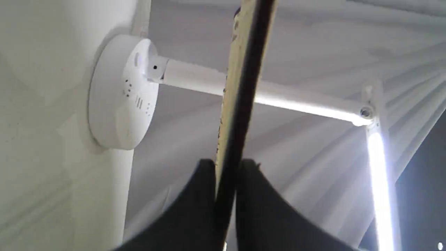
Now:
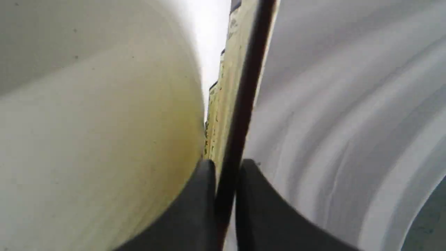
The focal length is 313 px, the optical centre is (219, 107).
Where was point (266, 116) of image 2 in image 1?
hidden
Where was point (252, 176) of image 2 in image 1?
on the gripper
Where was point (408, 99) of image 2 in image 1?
[308, 200]
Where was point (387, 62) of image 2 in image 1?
[287, 169]
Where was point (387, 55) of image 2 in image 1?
[286, 162]
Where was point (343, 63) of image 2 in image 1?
hidden
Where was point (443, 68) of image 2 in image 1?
[330, 173]
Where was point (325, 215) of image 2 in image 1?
out of view
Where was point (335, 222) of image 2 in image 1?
out of view
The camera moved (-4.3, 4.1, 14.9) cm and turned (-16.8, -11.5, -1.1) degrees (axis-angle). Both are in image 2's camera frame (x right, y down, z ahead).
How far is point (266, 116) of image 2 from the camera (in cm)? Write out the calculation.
In image 1: hidden, so can't triangulate
Depth by eye ≈ 129.6 cm
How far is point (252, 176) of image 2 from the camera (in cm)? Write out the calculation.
In image 1: it moves with the camera, so can't triangulate
Depth by eye ≈ 10.0 cm
